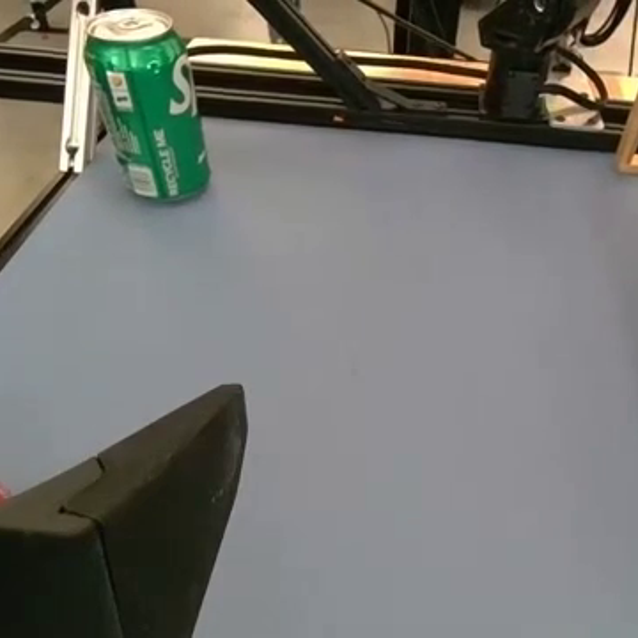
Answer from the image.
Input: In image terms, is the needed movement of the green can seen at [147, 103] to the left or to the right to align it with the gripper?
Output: right
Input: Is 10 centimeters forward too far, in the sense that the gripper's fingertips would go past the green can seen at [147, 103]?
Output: Nope.
